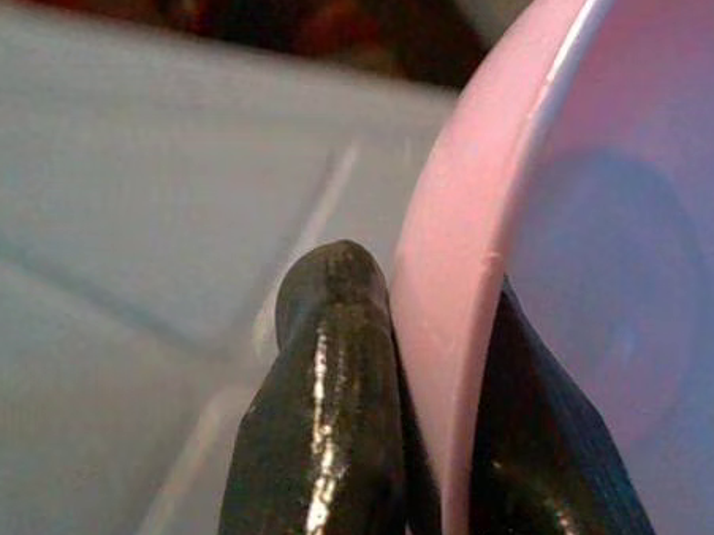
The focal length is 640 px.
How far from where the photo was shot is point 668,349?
0.442 ft

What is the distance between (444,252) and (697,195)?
82 millimetres

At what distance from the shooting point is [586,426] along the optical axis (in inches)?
2.47

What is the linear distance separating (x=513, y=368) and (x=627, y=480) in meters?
0.014

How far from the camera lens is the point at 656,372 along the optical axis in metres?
0.135

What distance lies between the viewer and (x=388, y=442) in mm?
59

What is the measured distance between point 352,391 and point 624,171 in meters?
0.084

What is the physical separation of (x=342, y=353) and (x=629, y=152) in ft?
0.267

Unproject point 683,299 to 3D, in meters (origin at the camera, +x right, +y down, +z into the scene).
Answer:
(0.067, 0.007, 0.133)

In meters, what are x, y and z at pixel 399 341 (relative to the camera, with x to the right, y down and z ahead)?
(0.005, 0.008, 0.072)

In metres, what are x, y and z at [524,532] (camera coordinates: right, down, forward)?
(0.015, 0.023, 0.057)

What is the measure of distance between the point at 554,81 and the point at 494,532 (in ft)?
0.136

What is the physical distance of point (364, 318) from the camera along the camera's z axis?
69 millimetres

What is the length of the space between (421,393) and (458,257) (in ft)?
0.047

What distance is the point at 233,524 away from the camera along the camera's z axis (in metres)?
0.058

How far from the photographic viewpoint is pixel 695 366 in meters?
0.138

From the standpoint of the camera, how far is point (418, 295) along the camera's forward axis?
0.072 m

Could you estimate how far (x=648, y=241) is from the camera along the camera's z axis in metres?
0.127
